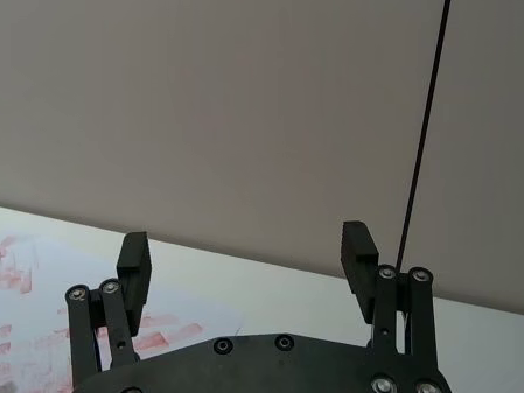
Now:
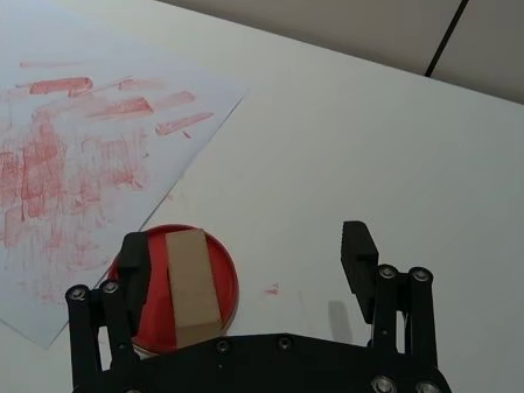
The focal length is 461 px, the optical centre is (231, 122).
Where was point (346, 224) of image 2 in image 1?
on the gripper
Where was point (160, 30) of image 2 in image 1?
[171, 269]
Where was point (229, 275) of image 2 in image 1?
out of view
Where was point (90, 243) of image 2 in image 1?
out of view
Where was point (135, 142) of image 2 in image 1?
hidden
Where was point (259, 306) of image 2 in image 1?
out of view
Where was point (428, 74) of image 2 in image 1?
hidden
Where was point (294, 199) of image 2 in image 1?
out of view
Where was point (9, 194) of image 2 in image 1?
out of view
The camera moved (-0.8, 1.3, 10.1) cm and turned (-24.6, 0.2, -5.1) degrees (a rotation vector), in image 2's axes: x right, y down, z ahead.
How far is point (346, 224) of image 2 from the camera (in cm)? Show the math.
Same point in image 1: it moves with the camera, so can't triangulate
Depth by eye ~ 17.2 cm
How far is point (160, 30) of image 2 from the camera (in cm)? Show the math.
Same point in image 1: (171, 269)
Lens distortion: small
Without the rotation = (171, 269) rotated by (24.6, -0.2, 5.1) degrees = (168, 61)
Disparity in y = 61 - 30 = 31 px
Pixels from centre = 61 - 122 = -61 px
Depth = (focal length * move down - pixels from centre * move ahead) / disparity = (461 * 1.3 - (-61) * 10.1) / 31 = (599.3 - (-616.1)) / 31 = 1215.4 / 31 = 39.2 cm
